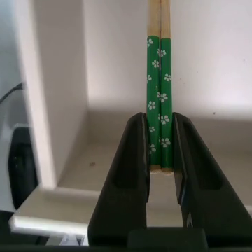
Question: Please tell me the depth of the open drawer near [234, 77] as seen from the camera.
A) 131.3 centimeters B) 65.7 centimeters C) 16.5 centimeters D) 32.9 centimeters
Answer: D

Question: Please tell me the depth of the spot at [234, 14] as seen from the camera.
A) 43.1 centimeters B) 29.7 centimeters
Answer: B

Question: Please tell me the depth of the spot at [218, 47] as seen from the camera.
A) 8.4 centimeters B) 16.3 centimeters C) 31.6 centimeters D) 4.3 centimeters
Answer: C

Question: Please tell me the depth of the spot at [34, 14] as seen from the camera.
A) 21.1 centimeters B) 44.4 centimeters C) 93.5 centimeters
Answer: A

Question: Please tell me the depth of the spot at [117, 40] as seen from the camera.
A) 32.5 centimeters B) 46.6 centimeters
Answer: A

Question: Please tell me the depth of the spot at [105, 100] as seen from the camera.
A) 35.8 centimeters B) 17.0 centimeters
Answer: A

